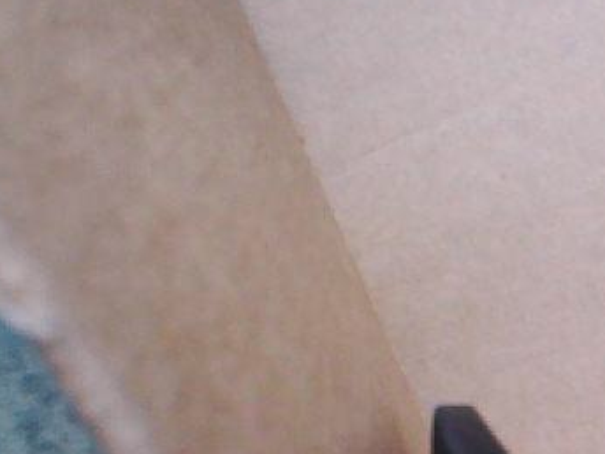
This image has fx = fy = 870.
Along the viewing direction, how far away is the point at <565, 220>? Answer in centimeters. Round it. Approximately 18 cm
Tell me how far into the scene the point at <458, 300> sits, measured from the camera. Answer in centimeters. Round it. Approximately 18 cm
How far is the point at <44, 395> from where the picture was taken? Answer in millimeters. Approximately 202 mm
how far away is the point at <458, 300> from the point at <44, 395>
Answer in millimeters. Approximately 96 mm
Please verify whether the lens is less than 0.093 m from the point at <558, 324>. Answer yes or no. No
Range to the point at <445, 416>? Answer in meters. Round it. Approximately 0.11 m
